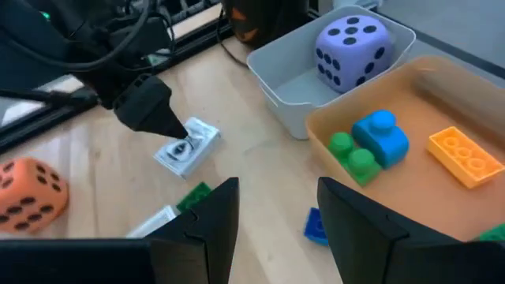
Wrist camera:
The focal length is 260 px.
How far should the end effector advance along its axis to be level with the orange bin at (442, 94)? approximately 22.3 cm
The orange bin at (442, 94) is the target. How far do I shift sideways and vertically to align? right 22.6 cm; up 0.2 cm
